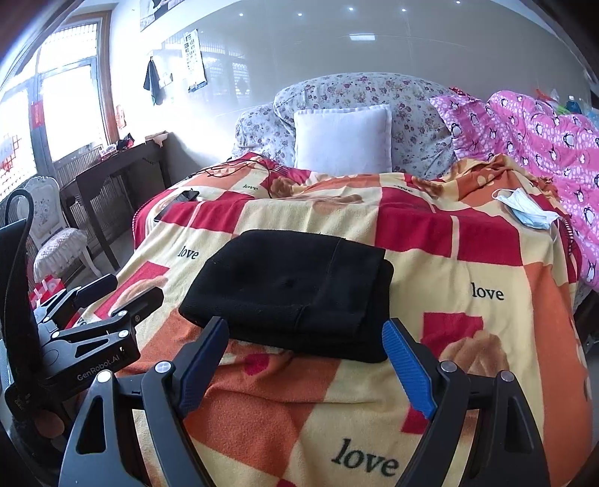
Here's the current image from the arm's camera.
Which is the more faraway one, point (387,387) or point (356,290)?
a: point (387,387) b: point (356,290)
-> b: point (356,290)
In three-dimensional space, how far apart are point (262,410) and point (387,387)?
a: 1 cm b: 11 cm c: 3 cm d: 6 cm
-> b: 11 cm
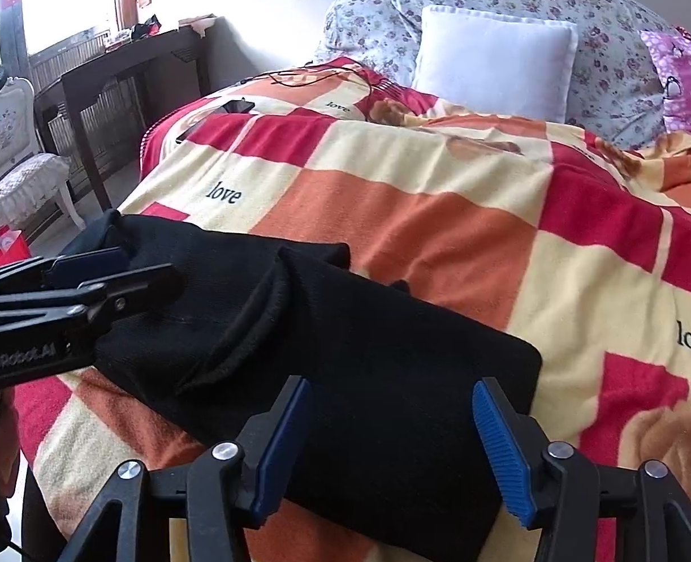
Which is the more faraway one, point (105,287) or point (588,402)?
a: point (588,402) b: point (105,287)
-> a: point (588,402)
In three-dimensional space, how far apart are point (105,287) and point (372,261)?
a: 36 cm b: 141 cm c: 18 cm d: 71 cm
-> c: 18 cm
